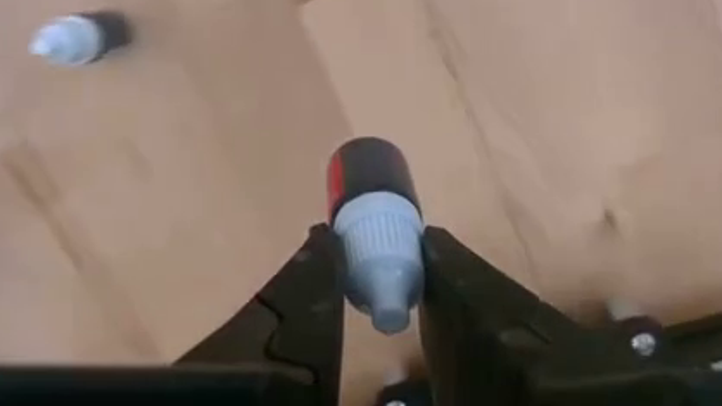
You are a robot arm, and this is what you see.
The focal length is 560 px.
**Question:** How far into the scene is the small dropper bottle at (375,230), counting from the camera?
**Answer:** The depth is 100 millimetres.

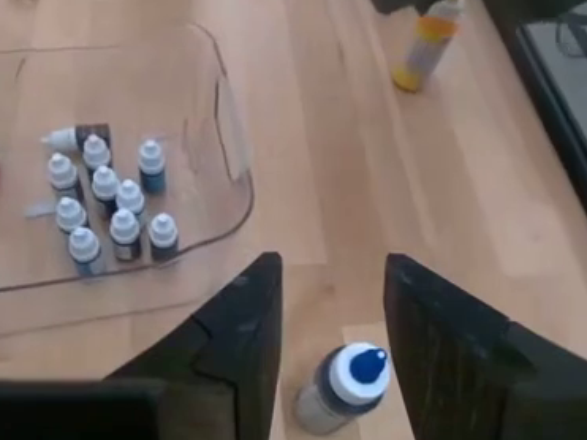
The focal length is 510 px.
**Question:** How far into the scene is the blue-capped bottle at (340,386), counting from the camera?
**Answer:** The depth is 247 millimetres.

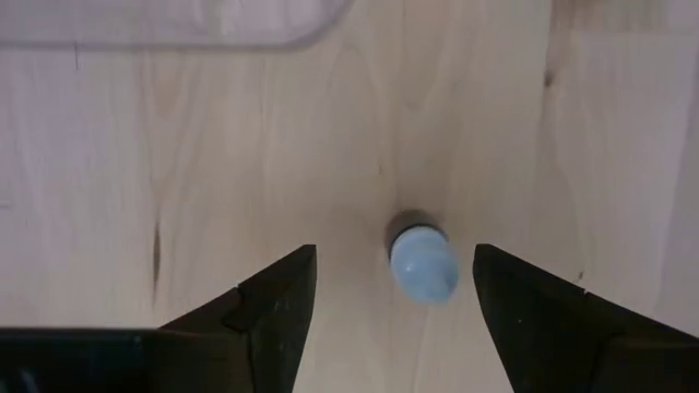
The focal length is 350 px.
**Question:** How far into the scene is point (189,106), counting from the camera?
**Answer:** The depth is 140 millimetres.

